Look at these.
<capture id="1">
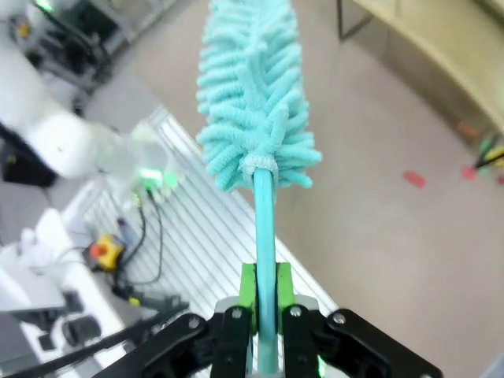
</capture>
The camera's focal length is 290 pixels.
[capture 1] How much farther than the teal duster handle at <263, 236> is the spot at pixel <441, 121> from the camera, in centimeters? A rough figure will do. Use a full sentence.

Taking the teal duster handle at <263, 236> as the reference, the spot at pixel <441, 121> is farther away by 33 centimetres.

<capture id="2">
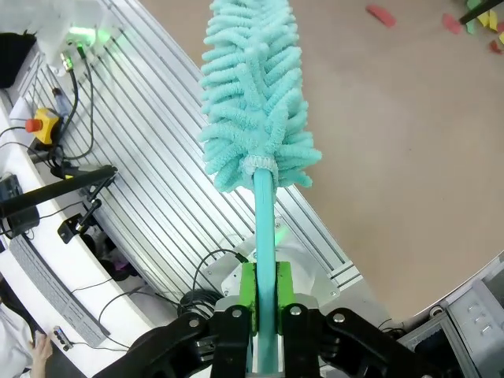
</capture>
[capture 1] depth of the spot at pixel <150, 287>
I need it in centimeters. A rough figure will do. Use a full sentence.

The scene depth at the spot at pixel <150, 287> is 77 centimetres.

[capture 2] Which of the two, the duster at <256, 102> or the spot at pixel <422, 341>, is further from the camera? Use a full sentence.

Of the duster at <256, 102> and the spot at pixel <422, 341>, the more distant from the viewpoint is the spot at pixel <422, 341>.

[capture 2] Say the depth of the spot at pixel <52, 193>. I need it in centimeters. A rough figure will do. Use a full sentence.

From where the picture was taken, the spot at pixel <52, 193> is about 38 centimetres away.

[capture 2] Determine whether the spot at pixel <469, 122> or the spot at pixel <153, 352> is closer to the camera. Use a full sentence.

For the spot at pixel <469, 122> versus the spot at pixel <153, 352>, closer to the camera is the spot at pixel <153, 352>.

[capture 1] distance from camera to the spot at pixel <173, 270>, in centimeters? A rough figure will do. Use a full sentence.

Seen from the camera, the spot at pixel <173, 270> lies at a depth of 75 centimetres.

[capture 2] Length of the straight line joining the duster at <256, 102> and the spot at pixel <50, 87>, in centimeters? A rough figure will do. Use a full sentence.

Going straight from the duster at <256, 102> to the spot at pixel <50, 87> covers 78 centimetres.

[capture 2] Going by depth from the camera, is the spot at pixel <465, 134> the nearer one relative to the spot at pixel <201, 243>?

Yes.

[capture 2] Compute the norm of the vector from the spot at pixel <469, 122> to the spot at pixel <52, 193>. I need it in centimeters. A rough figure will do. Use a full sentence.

Measured point to point, the spot at pixel <469, 122> and the spot at pixel <52, 193> are 67 centimetres apart.

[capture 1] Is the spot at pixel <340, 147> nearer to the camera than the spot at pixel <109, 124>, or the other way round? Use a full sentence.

Checking the spot at pixel <109, 124> against the spot at pixel <340, 147>, the one with less depth is the spot at pixel <340, 147>.

